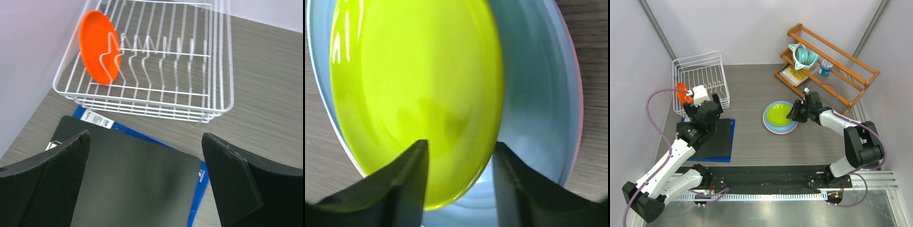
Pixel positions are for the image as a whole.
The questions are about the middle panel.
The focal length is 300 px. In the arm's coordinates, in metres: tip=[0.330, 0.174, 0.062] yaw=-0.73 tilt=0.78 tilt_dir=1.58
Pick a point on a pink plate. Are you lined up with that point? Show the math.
Pink plate: at (581, 112)
Going straight down, the gripper lands at: (465, 142)
Gap right in the image ≈ 0.053 m
Gap up in the image ≈ 0.026 m
Image right, in the arm's axes = (cos(yaw), sin(yaw)) = (cos(-0.73), sin(-0.73)) = (0.745, -0.667)
Image up, in the arm's axes = (-sin(yaw), cos(yaw)) = (0.667, 0.745)
Move = gap right × image right + gap up × image up = 0.053 × (0.745, -0.667) + 0.026 × (0.667, 0.745) = (0.057, -0.016) m
New position = tip + move = (0.330, 0.174) + (0.057, -0.016) = (0.387, 0.158) m
Length of the move = √(0.057² + (-0.016)²) = 0.059 m
Lined up (within 0.02 m)? 0.059 ≥ 0.02, so no
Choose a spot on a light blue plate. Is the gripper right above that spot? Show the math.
Light blue plate: at (532, 80)
Going straight down, the gripper lands at: (465, 142)
Gap right in the image ≈ 0.024 m
Gap up in the image ≈ 0.031 m
Image right, in the arm's axes = (cos(yaw), sin(yaw)) = (cos(-0.73), sin(-0.73)) = (0.745, -0.667)
Image up, in the arm's axes = (-sin(yaw), cos(yaw)) = (0.667, 0.745)
Move = gap right × image right + gap up × image up = 0.024 × (0.745, -0.667) + 0.031 × (0.667, 0.745) = (0.039, 0.007) m
New position = tip + move = (0.330, 0.174) + (0.039, 0.007) = (0.369, 0.181) m
Length of the move = √(0.039² + 0.007²) = 0.040 m
Lined up (within 0.02 m)? 0.040 ≥ 0.02, so no
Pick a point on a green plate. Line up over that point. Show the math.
Green plate: at (410, 66)
Going straight down, the gripper lands at: (465, 142)
Gap right in the image ≈ -0.046 m
Gap up in the image ≈ 0.033 m
Image right, in the arm's axes = (cos(yaw), sin(yaw)) = (cos(-0.73), sin(-0.73)) = (0.745, -0.667)
Image up, in the arm's axes = (-sin(yaw), cos(yaw)) = (0.667, 0.745)
Move = gap right × image right + gap up × image up = -0.046 × (0.745, -0.667) + 0.033 × (0.667, 0.745) = (-0.012, 0.055) m
New position = tip + move = (0.330, 0.174) + (-0.012, 0.055) = (0.318, 0.229) m
Length of the move = √((-0.012)² + 0.055²) = 0.056 m
Lined up already (within 0.02 m)? 0.056 ≥ 0.02, so no
